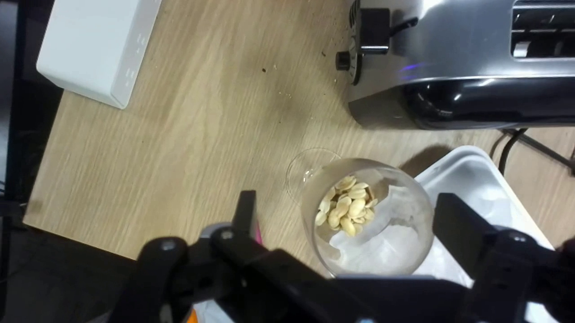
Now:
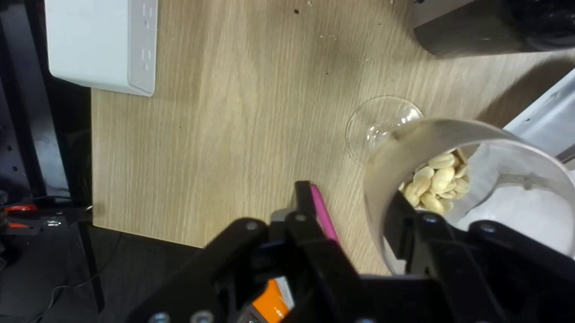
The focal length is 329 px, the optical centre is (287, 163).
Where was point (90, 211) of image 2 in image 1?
[23, 207]
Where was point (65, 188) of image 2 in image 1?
[2, 180]
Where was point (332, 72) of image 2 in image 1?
[283, 122]
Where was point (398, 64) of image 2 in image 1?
[334, 126]
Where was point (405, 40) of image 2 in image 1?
[341, 109]
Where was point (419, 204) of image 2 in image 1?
[339, 225]
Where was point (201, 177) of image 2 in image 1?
[151, 191]
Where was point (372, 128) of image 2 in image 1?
[307, 172]
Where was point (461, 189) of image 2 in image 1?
[368, 216]
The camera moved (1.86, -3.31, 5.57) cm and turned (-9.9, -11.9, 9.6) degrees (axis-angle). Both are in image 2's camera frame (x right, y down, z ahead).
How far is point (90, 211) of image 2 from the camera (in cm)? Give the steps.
Same point in image 1: (23, 207)
Lens distortion: small
Without the rotation = (23, 207) rotated by (9.9, 11.9, -9.6) degrees = (128, 180)
Disparity in x = 128 - 90 = 38 px
Pixels from centre = 128 - 287 = -159 px
Depth = (focal length * move right - pixels from centre * move ahead) / disparity = (329 * 1.86 - (-159) * 5.57) / 38 = (611.94 - (-885.63)) / 38 = 1497.57 / 38 = 39.4 cm
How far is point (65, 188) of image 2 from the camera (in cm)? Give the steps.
Same point in image 1: (2, 180)
Lens distortion: small
Without the rotation = (2, 180) rotated by (9.9, 11.9, -9.6) degrees = (107, 160)
Disparity in x = 107 - 65 = 42 px
Pixels from centre = 107 - 287 = -180 px
Depth = (focal length * move right - pixels from centre * move ahead) / disparity = (329 * 1.86 - (-180) * 5.57) / 42 = (611.94 - (-1002.6)) / 42 = 1614.54 / 42 = 38.4 cm
